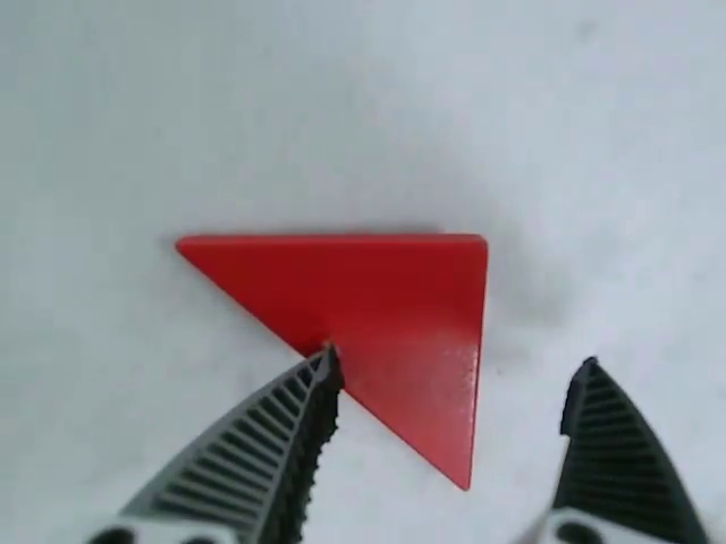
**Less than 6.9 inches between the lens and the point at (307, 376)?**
Yep.

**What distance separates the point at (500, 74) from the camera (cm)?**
13.0 centimetres.

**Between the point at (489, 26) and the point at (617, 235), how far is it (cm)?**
6.7 centimetres.

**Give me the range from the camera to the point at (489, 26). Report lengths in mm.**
127 millimetres.

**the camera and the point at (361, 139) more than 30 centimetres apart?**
Nope.

